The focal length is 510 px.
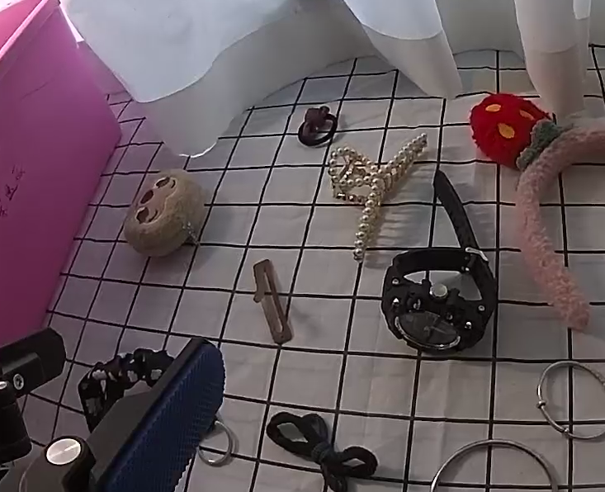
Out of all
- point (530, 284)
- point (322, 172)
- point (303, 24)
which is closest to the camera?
point (530, 284)

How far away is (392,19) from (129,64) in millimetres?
230

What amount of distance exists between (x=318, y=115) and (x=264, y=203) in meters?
0.090

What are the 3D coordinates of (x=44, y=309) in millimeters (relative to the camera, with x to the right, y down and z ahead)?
(-245, 60, 431)

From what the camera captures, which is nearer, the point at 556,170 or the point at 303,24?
the point at 556,170

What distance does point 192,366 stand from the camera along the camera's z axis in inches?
4.15

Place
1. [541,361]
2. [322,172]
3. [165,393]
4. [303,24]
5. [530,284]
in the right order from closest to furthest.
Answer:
[165,393], [541,361], [530,284], [322,172], [303,24]

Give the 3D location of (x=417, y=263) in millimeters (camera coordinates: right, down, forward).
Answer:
(71, 11, 310)

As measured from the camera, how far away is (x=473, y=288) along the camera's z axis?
0.316 m

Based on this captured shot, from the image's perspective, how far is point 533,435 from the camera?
25.5cm

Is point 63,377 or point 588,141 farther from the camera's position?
point 63,377

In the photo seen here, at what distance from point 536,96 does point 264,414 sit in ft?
1.093

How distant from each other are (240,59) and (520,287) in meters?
0.330

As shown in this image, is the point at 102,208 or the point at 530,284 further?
the point at 102,208

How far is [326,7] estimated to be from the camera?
0.446 meters

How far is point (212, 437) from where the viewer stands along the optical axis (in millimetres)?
322

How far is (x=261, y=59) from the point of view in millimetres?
471

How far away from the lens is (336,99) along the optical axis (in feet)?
1.501

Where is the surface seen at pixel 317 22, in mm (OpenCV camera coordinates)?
(7, -214, 459)

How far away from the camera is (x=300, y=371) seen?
0.328m

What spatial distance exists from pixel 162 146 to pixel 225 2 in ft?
0.515

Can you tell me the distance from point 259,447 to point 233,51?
0.346 metres

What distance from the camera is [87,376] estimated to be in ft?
1.140
